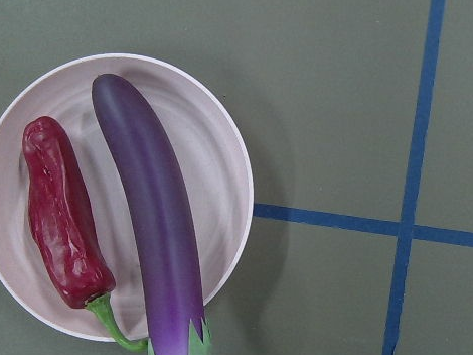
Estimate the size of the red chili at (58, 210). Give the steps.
Real span ~ 13.3 cm
Edges: (31, 123), (87, 302)
Span in pixels = sqrt((87 - 31)**2 + (302 - 123)**2) = 188 px
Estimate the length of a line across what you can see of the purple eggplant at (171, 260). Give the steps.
Real span ~ 3.8 cm
Edges: (139, 267), (198, 255)
Span in pixels = sqrt((198 - 139)**2 + (267 - 255)**2) = 60 px
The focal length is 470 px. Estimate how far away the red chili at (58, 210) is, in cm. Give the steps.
Distance = focal length * real span / span in pixels = 470 * 13.3 / 188 = 33.2 cm
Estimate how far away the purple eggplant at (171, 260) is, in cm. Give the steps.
Distance = focal length * real span / span in pixels = 470 * 3.8 / 60 = 29.8 cm
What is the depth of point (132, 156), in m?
0.305
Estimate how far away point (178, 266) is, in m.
0.294
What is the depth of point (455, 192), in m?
0.330
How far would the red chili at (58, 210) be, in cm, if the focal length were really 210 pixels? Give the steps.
Distance = focal length * real span / span in pixels = 210 * 13.3 / 188 = 14.9 cm
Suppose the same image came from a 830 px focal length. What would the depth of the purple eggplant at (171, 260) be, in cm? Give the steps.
Distance = focal length * real span / span in pixels = 830 * 3.8 / 60 = 52.6 cm
